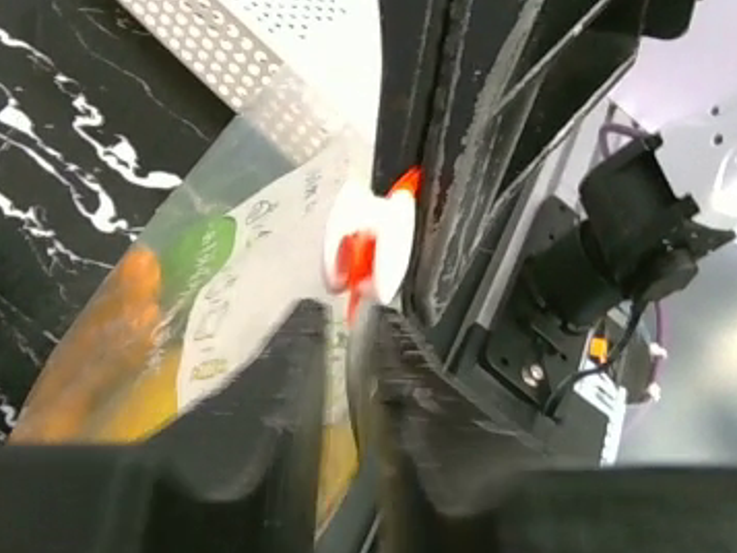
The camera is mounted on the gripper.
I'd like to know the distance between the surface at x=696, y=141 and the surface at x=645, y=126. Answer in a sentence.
The distance is about 38.9 cm.

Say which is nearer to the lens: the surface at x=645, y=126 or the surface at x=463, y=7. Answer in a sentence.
It looks like the surface at x=463, y=7 is nearer.

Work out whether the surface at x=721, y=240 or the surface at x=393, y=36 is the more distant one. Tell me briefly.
Looks like the surface at x=721, y=240.

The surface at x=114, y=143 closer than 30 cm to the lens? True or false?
false

